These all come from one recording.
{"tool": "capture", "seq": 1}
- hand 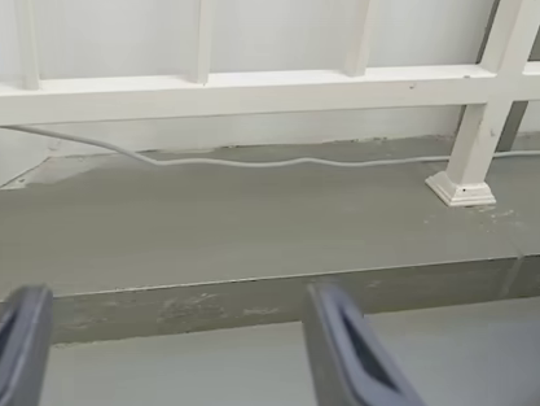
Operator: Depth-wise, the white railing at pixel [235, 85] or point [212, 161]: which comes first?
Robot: the white railing at pixel [235, 85]
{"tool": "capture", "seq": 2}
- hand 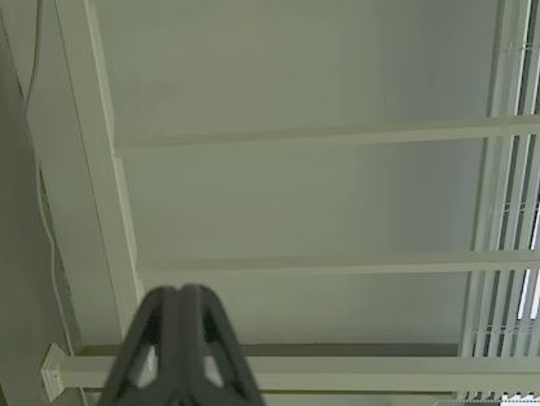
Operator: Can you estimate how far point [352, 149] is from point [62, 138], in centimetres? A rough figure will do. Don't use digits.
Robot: forty-seven centimetres
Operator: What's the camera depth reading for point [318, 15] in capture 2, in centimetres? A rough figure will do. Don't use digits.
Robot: ninety-six centimetres
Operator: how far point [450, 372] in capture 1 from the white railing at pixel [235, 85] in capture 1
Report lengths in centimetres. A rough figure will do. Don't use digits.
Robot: forty-one centimetres
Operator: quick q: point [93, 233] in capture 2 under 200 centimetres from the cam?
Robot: yes
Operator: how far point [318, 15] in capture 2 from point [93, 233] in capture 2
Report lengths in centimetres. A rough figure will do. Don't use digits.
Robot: fifty-two centimetres
